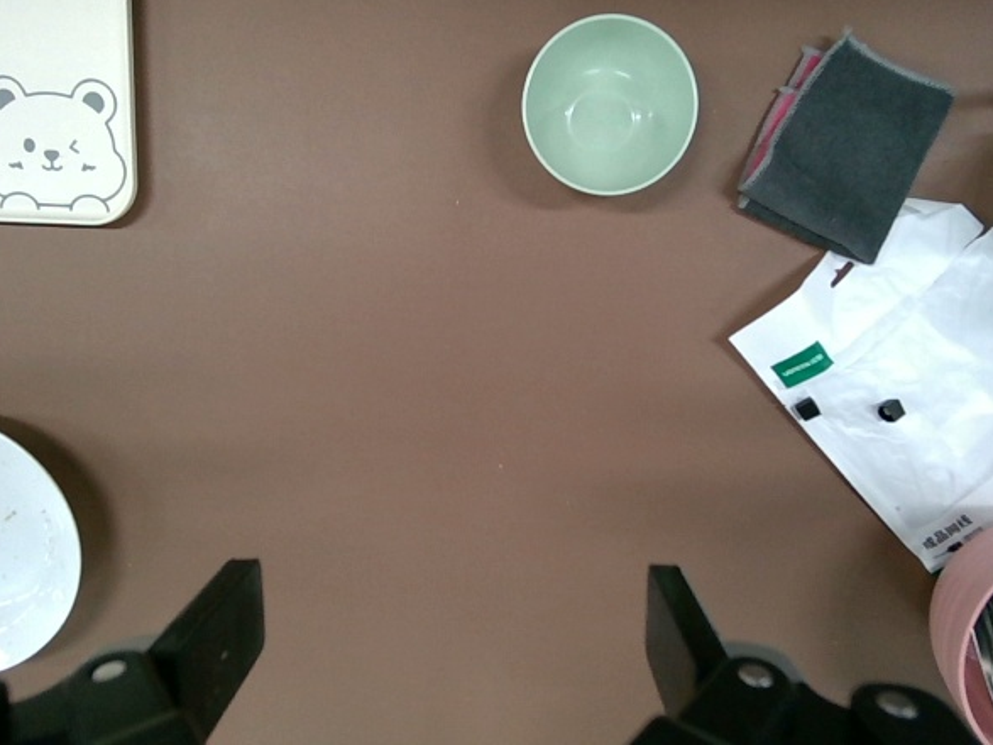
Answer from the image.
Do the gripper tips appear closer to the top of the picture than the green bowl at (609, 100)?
No.
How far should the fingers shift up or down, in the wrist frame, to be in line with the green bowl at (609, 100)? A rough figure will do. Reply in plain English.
Jog 20cm up.
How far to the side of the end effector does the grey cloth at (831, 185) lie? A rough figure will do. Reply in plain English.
Something like 26cm right.
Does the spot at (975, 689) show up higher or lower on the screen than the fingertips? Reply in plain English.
In the image, the spot at (975, 689) appears lower than the fingertips.
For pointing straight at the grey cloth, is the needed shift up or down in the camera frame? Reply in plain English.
Up, in the image.
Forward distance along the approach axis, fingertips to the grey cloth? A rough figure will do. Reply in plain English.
Roughly 34cm ahead of the tips.
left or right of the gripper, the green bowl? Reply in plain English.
I'm going with right.
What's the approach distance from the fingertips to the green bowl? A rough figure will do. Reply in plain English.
Around 35cm forward.
